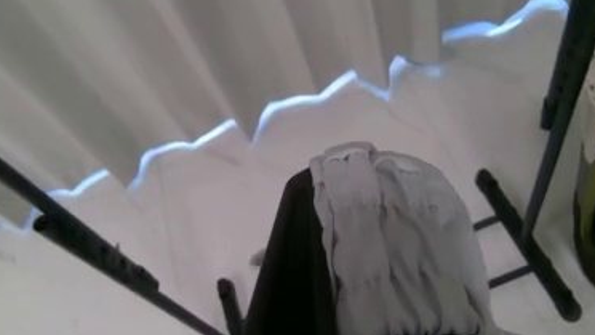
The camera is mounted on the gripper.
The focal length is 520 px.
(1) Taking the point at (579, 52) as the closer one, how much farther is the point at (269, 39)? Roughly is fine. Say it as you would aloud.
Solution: sixty-eight centimetres
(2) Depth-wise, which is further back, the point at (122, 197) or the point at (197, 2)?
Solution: the point at (122, 197)
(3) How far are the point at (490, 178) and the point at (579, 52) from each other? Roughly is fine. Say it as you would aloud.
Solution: sixty-two centimetres
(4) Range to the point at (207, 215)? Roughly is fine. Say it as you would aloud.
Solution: one hundred forty-six centimetres
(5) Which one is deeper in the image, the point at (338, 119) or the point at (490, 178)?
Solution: the point at (338, 119)
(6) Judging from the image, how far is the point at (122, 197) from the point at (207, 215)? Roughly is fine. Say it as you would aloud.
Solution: thirty centimetres
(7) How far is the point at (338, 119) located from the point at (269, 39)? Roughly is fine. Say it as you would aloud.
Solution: thirty-one centimetres
